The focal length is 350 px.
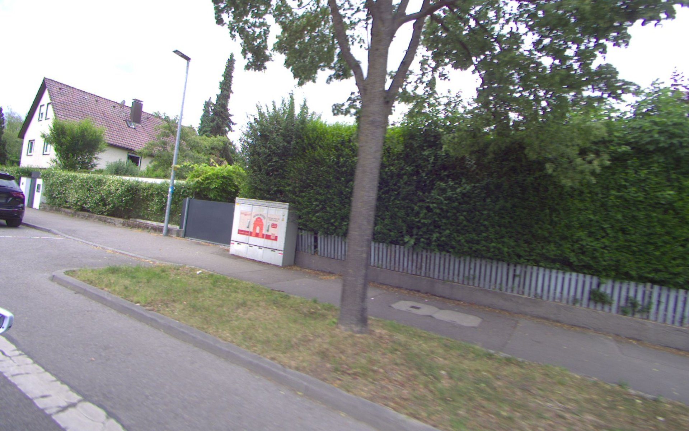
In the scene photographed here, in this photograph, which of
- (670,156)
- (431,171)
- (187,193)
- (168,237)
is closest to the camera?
(670,156)

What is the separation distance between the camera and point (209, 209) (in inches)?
475

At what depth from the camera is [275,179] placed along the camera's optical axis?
33.1 ft

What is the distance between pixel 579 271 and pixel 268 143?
8.08 meters

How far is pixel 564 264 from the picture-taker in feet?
23.2

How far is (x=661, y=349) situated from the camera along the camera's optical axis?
572 cm

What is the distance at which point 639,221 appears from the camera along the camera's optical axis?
5973 millimetres

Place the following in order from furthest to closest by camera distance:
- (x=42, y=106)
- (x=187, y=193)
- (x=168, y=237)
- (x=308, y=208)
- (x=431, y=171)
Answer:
(x=42, y=106) > (x=187, y=193) > (x=168, y=237) > (x=308, y=208) > (x=431, y=171)

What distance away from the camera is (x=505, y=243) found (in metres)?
7.01

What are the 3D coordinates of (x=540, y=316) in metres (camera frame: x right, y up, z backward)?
(3.71, -1.68, -6.76)

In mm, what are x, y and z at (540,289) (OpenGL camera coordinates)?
(3746, -1195, -6818)

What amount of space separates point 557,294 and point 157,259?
350 inches

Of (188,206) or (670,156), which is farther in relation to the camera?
(188,206)

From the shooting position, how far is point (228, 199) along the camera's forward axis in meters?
14.2

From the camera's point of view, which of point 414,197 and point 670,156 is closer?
point 670,156

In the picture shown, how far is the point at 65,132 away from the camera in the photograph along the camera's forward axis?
2174 cm

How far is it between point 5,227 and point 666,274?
16910mm

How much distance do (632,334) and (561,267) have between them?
1464 mm

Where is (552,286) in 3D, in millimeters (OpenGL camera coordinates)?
(3932, -1122, -6739)

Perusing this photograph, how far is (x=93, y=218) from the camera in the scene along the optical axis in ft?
48.2

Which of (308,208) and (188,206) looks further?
(188,206)

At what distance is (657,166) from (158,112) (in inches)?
642

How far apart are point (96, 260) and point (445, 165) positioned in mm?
8024
